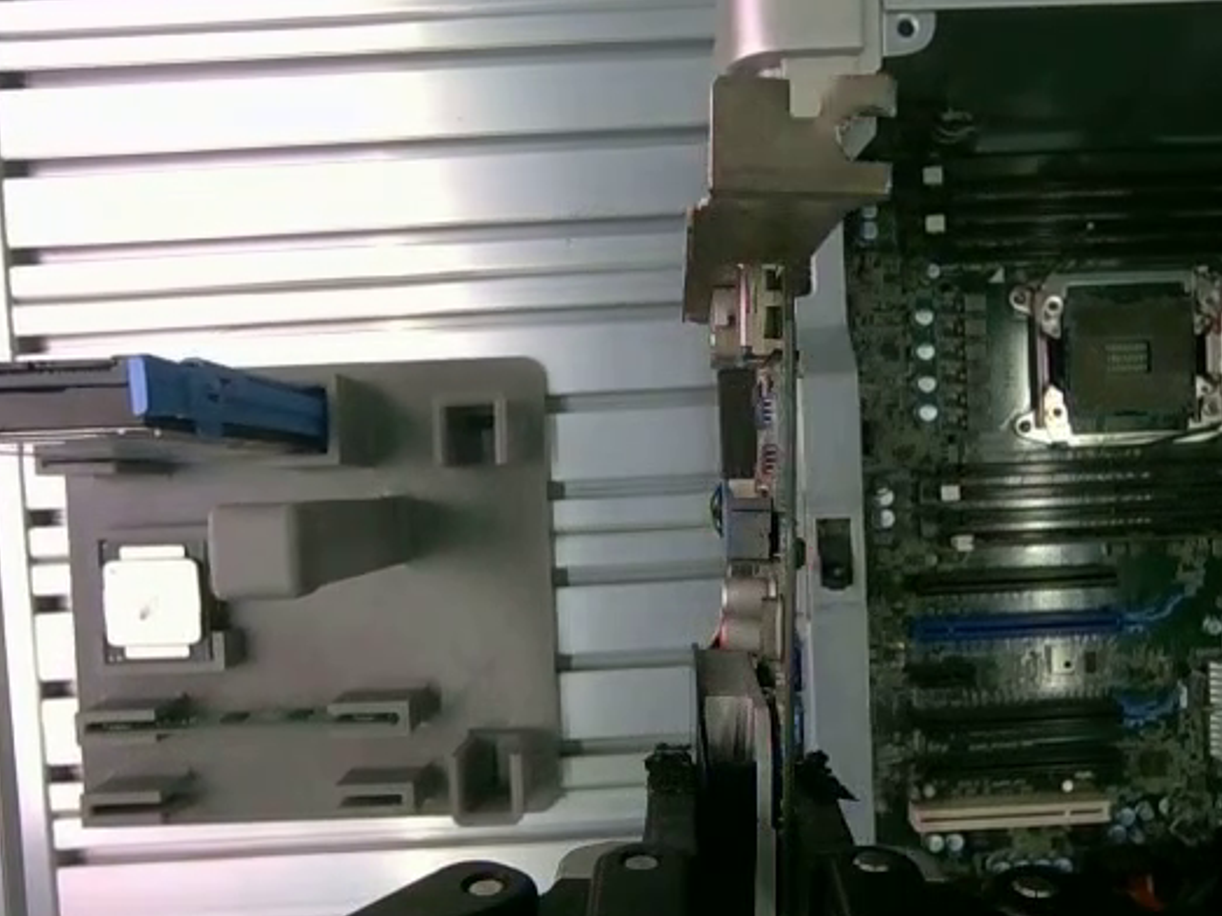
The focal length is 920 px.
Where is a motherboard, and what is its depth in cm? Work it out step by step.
Position in the image: (1155, 452)
Endpoints: (1148, 153), (1148, 842)
Span in pixels = 842 − 153 = 689 px
True span ≈ 30.7 cm
Depth = focal length × true span ÷ span in pixels = 920 × 30.7 ÷ 689 = 41.0 cm
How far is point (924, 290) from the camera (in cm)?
40.3
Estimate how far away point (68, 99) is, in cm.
42.1
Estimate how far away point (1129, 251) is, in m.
0.402
